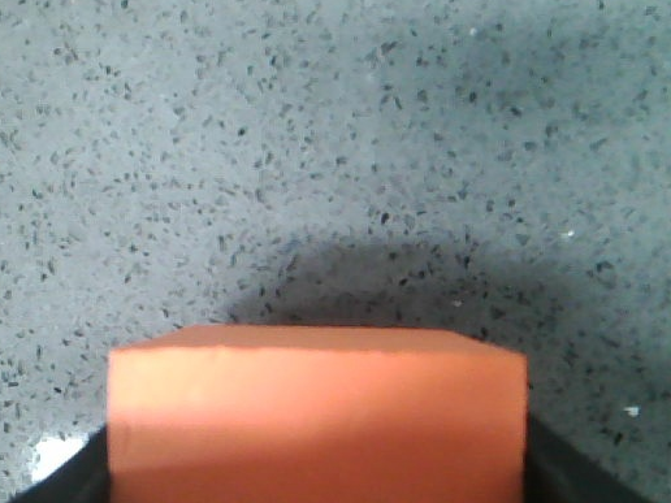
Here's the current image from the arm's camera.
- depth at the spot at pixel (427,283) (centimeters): 16.0
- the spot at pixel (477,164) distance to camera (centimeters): 16.2
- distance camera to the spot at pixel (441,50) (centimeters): 16.5
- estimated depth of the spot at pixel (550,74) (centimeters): 16.3
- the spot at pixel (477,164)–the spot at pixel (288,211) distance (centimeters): 4.9
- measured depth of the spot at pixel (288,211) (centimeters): 16.2
